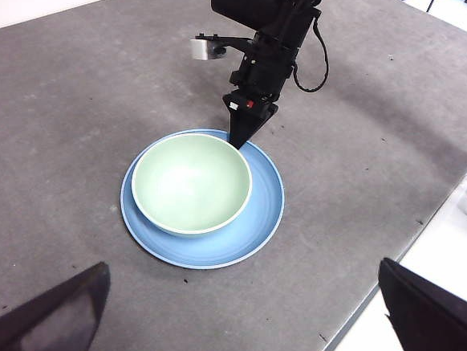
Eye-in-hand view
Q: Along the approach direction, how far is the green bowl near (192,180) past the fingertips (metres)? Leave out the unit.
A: 0.346
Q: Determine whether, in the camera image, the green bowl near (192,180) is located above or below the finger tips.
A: Above
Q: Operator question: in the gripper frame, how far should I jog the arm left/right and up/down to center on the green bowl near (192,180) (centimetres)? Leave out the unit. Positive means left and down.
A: 7.1, 9.4
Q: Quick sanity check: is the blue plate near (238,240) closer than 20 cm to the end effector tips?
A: No
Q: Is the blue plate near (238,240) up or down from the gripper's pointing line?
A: down
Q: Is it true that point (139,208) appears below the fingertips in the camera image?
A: No
